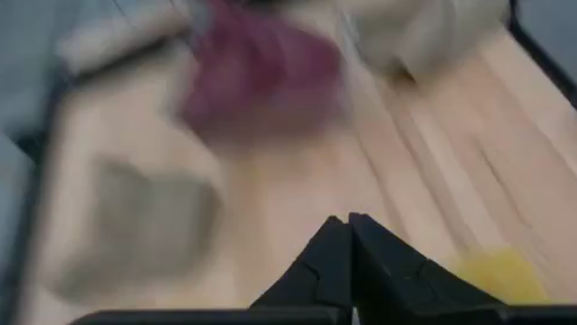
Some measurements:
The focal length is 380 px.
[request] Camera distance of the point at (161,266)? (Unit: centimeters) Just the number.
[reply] 46.2
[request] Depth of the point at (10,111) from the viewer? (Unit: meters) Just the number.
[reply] 2.387
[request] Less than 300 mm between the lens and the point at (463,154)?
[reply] no
